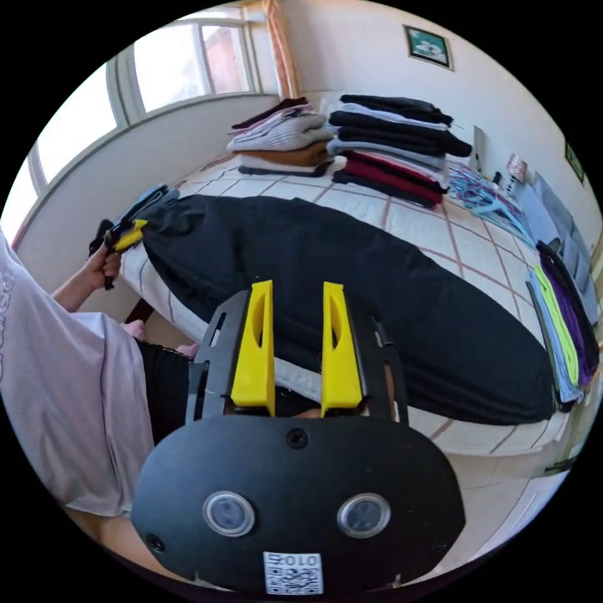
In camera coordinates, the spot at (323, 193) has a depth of 47 cm.
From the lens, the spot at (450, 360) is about 19 cm away.
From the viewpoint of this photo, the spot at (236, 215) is 36 cm away.
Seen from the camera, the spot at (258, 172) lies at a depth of 59 cm.
